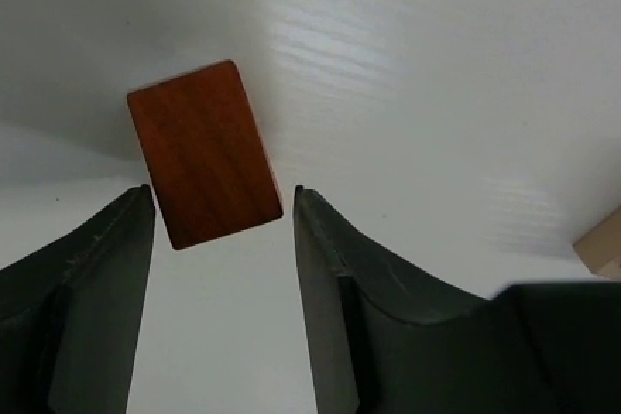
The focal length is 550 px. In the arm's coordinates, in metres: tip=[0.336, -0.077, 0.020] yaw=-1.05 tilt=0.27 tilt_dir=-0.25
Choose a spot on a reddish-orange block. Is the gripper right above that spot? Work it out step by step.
Reddish-orange block: pixel (203, 151)
Going straight down, the gripper lands at: (220, 196)
Error right in the picture ≈ -0.003 m
Error up in the picture ≈ 0.018 m
Picture right, in the arm's axes = (cos(yaw), sin(yaw)) = (cos(-1.05), sin(-1.05)) = (0.498, -0.867)
Picture up, in the arm's axes = (-sin(yaw), cos(yaw)) = (0.867, 0.498)
Move = error right * picture right + error up * picture up = -0.003 * (0.498, -0.867) + 0.018 * (0.867, 0.498) = (0.014, 0.012) m
Target = tip + move = (0.336, -0.077) + (0.014, 0.012) = (0.350, -0.065) m
Length of the move = sqrt(0.014^2 + 0.012^2) = 0.018 m
Lined up (within 0.02 m)? 0.018 < 0.02, so yes
